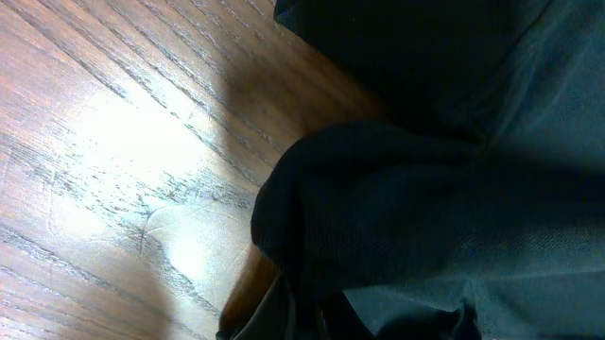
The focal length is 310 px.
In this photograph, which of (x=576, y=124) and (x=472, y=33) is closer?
(x=472, y=33)

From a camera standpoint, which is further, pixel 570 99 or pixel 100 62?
pixel 570 99

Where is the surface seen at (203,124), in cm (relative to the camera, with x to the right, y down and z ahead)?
(-3.9, -1.8, 12.0)

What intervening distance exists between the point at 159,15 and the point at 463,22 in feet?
0.367

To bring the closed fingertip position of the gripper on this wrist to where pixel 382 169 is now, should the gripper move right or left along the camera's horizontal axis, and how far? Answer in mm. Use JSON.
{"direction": "right", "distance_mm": 33}

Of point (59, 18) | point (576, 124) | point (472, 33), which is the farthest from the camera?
point (576, 124)

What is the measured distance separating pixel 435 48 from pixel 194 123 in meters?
0.099

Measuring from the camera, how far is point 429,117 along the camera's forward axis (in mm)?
131

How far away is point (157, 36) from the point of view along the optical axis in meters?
0.106

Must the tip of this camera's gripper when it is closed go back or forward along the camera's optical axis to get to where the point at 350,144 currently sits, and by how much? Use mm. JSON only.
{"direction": "forward", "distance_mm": 28}

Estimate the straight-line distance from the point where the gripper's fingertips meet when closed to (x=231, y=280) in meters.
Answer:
0.066

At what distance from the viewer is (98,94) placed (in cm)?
10.9

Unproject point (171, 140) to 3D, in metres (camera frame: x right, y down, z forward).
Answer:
(-0.052, -0.012, 0.119)

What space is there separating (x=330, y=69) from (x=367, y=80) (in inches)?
0.61

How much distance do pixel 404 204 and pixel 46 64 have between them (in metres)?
0.139

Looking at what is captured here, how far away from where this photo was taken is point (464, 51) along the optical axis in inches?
4.77

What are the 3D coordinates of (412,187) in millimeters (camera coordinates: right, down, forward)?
(45, 7, 129)

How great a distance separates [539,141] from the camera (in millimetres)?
143

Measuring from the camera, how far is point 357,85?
0.125 metres

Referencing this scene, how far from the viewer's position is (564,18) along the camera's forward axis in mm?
124

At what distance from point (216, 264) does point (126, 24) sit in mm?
104

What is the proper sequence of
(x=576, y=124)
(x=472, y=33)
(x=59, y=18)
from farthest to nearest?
(x=576, y=124) → (x=472, y=33) → (x=59, y=18)

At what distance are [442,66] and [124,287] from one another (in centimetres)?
16.8

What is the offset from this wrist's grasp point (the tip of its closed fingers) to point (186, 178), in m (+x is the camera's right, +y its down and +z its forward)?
(-0.048, -0.030, 0.031)

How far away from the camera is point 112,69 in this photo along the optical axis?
0.350 ft

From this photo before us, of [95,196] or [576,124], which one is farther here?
[576,124]

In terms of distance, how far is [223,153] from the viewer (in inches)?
4.93
